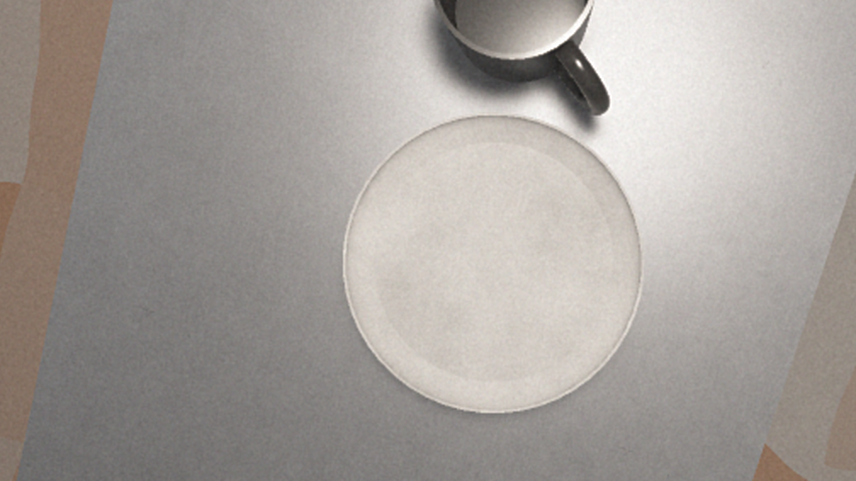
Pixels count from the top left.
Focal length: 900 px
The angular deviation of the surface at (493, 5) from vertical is 90°.
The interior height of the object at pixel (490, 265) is 10 mm.
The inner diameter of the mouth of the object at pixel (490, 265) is 153 mm.
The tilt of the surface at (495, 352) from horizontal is 0°.
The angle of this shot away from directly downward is 8°.
